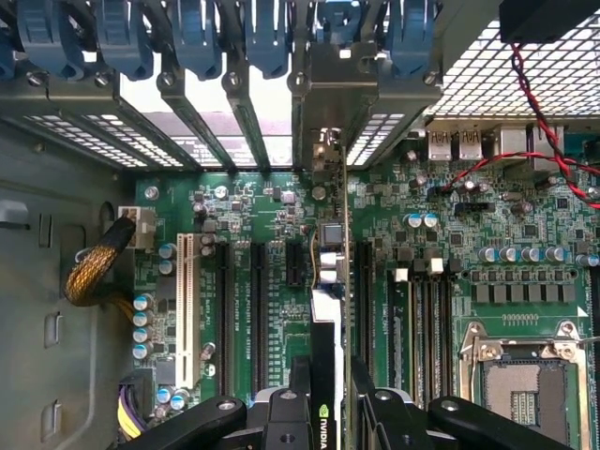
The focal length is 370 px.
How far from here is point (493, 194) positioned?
22.4cm

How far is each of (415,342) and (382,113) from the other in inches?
5.71

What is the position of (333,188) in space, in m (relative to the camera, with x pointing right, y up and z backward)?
(0.020, 0.024, -0.221)

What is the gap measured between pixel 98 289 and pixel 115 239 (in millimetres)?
42

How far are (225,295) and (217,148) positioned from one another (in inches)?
3.47

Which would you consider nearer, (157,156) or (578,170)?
(157,156)

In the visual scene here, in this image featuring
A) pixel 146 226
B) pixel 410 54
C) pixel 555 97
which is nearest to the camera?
pixel 410 54

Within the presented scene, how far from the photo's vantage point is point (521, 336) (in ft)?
0.72

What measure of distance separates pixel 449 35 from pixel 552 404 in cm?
22.0

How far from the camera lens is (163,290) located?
216 mm

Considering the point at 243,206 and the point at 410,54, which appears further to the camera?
the point at 243,206

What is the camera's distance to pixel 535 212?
224 mm

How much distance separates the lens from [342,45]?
0.11m

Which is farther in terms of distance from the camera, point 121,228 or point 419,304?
point 419,304

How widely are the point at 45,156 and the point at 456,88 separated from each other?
0.580ft

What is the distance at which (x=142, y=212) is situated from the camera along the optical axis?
0.654 ft

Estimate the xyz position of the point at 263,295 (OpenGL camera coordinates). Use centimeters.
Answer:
(-2.1, -3.9, -21.9)

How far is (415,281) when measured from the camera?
219 millimetres

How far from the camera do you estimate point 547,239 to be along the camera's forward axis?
0.731 feet

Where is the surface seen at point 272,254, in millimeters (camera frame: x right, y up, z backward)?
(-16, -15, -221)

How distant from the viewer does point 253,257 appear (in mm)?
218

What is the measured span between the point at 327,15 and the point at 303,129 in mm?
51

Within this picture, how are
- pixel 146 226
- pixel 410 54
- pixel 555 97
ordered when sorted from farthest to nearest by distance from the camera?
pixel 146 226
pixel 555 97
pixel 410 54
